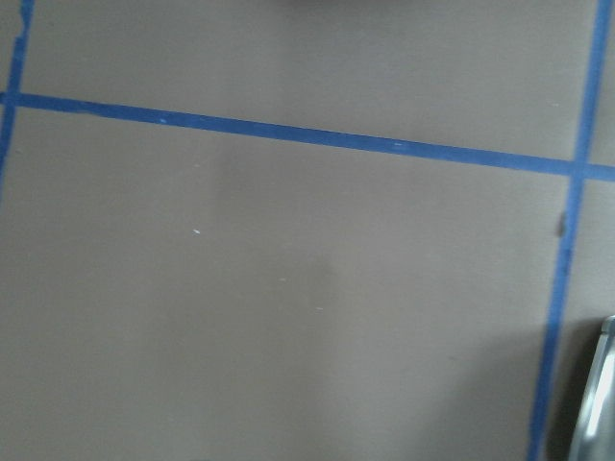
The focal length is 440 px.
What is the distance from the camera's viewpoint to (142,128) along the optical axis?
1.021ft

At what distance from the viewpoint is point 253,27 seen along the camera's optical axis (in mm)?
309

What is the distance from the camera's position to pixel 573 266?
29.8 cm

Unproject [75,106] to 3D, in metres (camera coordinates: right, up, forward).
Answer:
(-0.165, 0.087, 0.313)

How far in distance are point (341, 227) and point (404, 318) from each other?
75mm

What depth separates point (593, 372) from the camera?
28.4 cm

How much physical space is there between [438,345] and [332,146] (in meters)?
0.154

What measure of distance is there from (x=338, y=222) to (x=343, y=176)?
3.2 centimetres

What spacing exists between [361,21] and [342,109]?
6.2 centimetres

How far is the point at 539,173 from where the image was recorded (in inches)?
11.79

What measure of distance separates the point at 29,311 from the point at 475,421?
12.55 inches

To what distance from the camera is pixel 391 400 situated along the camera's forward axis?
303mm

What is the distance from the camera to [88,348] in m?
0.312

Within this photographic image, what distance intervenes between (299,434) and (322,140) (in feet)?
0.666

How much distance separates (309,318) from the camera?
305 mm

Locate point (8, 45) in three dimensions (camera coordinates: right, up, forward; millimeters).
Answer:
(-215, 131, 316)

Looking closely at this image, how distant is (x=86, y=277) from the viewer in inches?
12.29

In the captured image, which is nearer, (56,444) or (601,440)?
(601,440)

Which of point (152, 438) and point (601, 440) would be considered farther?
point (152, 438)

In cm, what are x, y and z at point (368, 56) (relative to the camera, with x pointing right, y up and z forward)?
(4.1, 11.9, 30.5)
